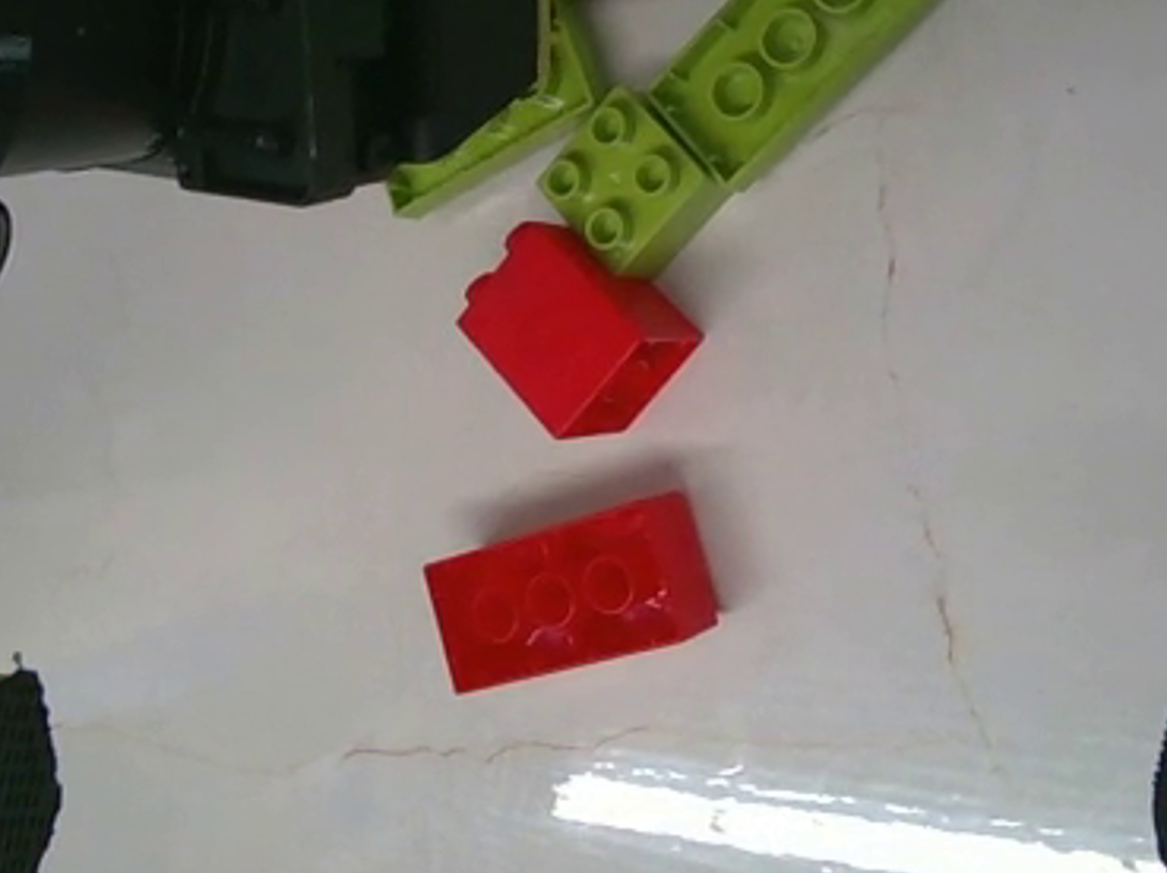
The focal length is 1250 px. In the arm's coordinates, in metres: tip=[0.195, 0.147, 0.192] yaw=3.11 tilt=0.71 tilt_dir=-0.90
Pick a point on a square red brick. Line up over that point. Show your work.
Square red brick: at (580, 333)
Spot straight below the gripper: (1038, 508)
Gap right in the image ≈ -0.089 m
Gap up in the image ≈ 0.036 m
Image right, in the arm's axes = (cos(yaw), sin(yaw)) = (cos(3.11), sin(3.11)) = (-1.000, 0.032)
Image up, in the arm's axes = (-sin(yaw), cos(yaw)) = (-0.032, -1.000)
Move = gap right × image right + gap up × image up = -0.089 × (-1.000, 0.032) + 0.036 × (-0.032, -1.000) = (0.088, -0.039) m
Target = tip + move = (0.195, 0.147) + (0.088, -0.039) = (0.283, 0.108) m
Distance to move = √(0.088² + (-0.039)²) = 0.096 m
Lined up before the move (within 0.02 m)? 0.096 ≥ 0.02, so no
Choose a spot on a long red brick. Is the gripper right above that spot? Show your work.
Long red brick: at (570, 593)
Spot straight below the gripper: (1038, 508)
Gap right in the image ≈ -0.098 m
Gap up in the image ≈ -0.023 m
Image right, in the arm's axes = (cos(yaw), sin(yaw)) = (cos(3.11), sin(3.11)) = (-1.000, 0.032)
Image up, in the arm's axes = (-sin(yaw), cos(yaw)) = (-0.032, -1.000)
Move = gap right × image right + gap up × image up = -0.098 × (-1.000, 0.032) + (-0.023) × (-0.032, -1.000) = (0.099, 0.020) m
Target = tip + move = (0.195, 0.147) + (0.099, 0.020) = (0.294, 0.167) m
Distance to move = √(0.099² + 0.020²) = 0.101 m
Lined up (within 0.02 m)? 0.101 ≥ 0.02, so no
